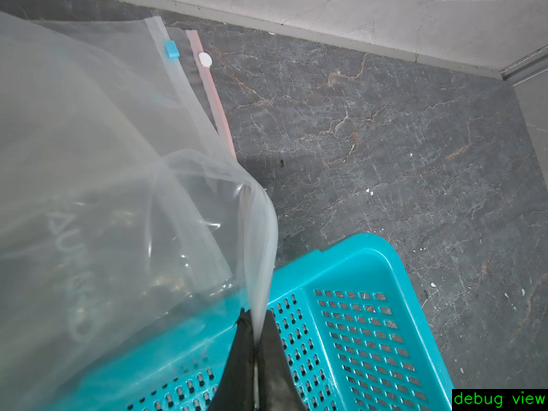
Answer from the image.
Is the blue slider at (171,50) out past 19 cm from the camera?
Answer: yes
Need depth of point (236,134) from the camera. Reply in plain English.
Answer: It's roughly 26.2 cm from the lens.
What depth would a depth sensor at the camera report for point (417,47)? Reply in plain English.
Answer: Looks like 43.0 cm.
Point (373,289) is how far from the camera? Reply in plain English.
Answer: Around 19.5 cm.
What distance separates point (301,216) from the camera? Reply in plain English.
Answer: That's 27.9 cm.
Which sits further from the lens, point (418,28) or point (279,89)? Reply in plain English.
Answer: Point (418,28) lies farther out.
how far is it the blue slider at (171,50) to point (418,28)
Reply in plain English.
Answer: Around 39.3 cm, point to point.
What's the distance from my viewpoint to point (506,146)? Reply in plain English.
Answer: It's roughly 49.1 cm from the lens.
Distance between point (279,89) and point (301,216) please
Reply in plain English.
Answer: It's about 15.2 cm.
